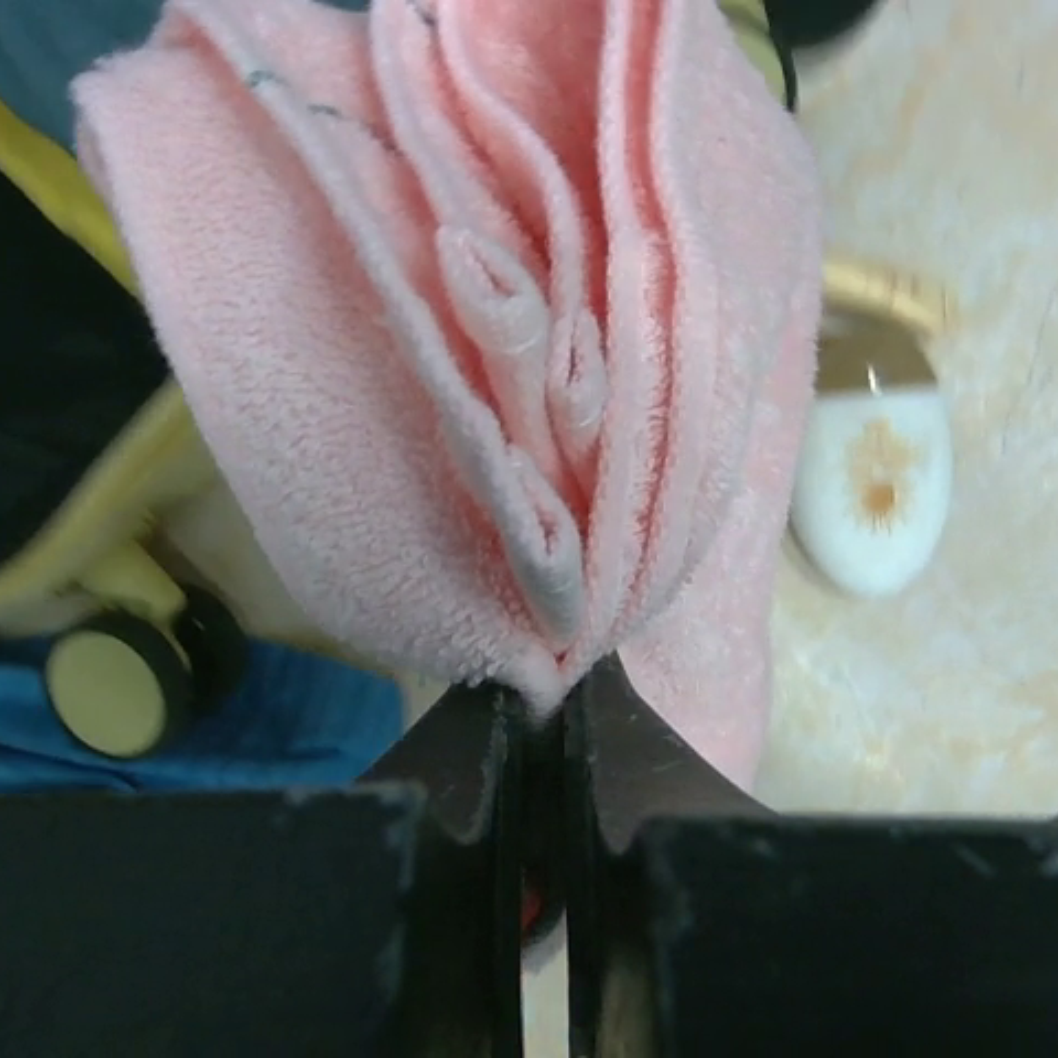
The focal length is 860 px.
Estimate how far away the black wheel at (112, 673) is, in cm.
30.7
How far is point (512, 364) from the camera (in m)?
0.100
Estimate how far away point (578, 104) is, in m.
0.107
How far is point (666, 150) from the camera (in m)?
0.103
